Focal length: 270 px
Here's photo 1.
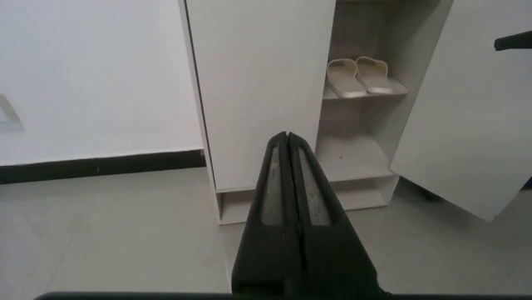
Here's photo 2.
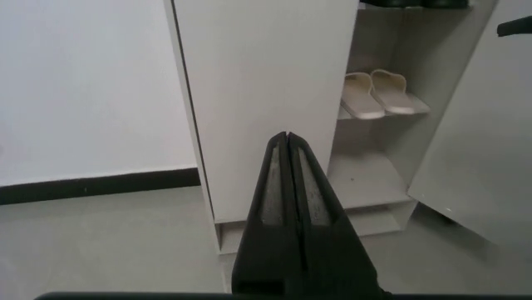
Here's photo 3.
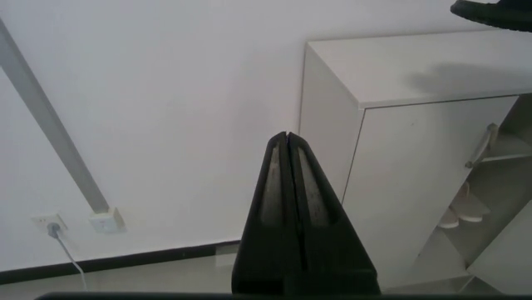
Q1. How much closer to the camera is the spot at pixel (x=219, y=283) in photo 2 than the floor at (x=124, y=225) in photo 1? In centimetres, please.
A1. 13.3

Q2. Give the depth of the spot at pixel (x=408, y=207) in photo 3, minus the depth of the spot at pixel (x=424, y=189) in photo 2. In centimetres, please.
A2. -11.6

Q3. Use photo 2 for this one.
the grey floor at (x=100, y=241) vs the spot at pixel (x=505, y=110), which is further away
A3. grey floor at (x=100, y=241)

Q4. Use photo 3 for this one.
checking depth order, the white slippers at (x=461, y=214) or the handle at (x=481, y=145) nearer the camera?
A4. handle

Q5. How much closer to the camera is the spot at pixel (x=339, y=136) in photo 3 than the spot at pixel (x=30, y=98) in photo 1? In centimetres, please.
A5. 29.8

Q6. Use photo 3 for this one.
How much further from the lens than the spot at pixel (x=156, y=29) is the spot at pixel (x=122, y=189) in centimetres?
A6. 24.1

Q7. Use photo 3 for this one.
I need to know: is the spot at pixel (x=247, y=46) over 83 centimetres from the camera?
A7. nope

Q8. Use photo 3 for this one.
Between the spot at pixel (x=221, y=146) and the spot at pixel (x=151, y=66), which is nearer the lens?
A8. spot at pixel (x=151, y=66)

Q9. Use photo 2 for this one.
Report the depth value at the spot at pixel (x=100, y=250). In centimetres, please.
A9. 74.0

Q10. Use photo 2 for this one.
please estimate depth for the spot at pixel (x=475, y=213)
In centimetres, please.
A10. 58.5

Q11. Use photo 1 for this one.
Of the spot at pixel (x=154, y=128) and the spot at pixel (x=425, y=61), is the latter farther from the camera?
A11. nope

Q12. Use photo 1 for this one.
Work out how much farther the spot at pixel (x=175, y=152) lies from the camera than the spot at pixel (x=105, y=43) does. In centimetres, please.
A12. 23.4

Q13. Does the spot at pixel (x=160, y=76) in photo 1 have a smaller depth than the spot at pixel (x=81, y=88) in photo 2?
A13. nope

